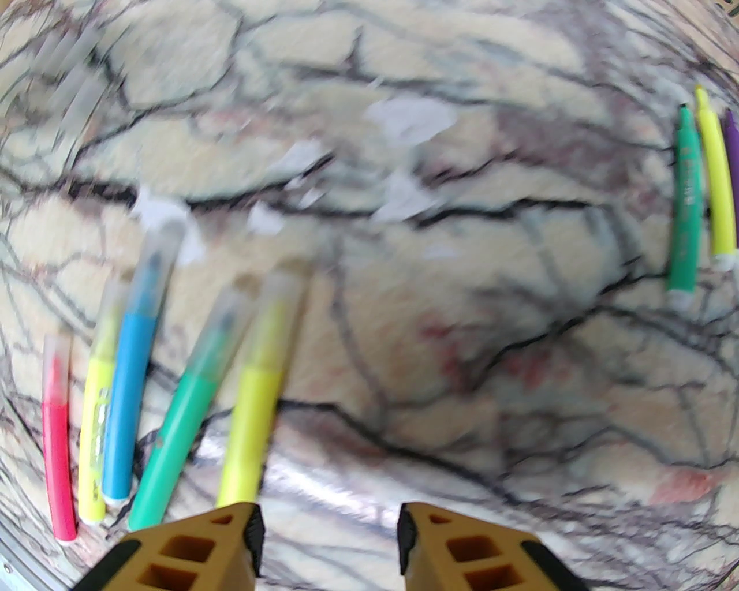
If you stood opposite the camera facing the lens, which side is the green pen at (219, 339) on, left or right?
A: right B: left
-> A
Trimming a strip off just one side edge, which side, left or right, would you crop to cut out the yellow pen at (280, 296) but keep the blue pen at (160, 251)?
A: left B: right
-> B
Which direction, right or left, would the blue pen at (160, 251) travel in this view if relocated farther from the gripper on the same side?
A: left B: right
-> A
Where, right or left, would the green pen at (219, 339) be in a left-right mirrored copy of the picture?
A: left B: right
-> B
